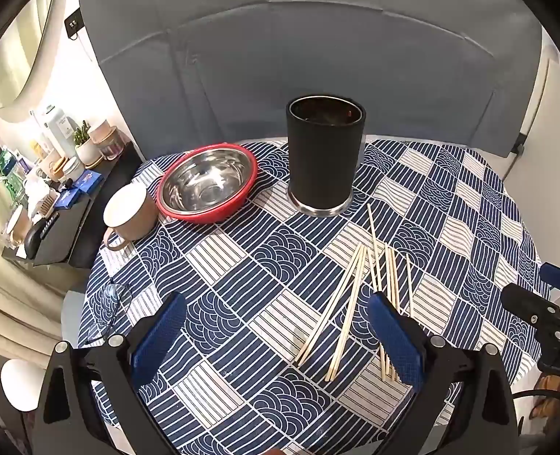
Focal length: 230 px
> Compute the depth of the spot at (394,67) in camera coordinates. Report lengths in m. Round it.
The depth is 0.33m.
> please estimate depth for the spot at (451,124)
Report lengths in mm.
Close to 418mm.
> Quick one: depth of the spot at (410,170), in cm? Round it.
42cm or so.
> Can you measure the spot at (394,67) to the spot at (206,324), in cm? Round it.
Somewhere around 57cm.
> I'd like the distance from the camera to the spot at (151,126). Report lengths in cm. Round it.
The camera is 44cm from the spot at (151,126).
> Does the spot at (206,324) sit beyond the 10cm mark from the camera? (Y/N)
Y
